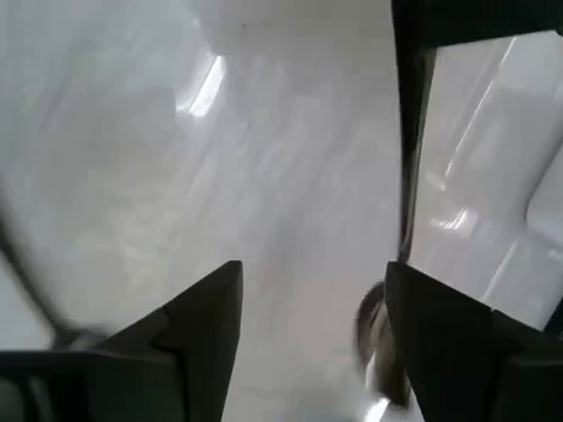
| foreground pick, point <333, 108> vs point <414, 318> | Point <414, 318>. |
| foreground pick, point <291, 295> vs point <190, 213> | Point <190, 213>. |
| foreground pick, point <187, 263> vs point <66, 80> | Point <66, 80>. |
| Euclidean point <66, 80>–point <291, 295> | 0.171 m. |
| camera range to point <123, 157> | 0.164 m. |
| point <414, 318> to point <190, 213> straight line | 0.129 m. |
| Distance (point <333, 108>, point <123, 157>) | 0.114 m. |
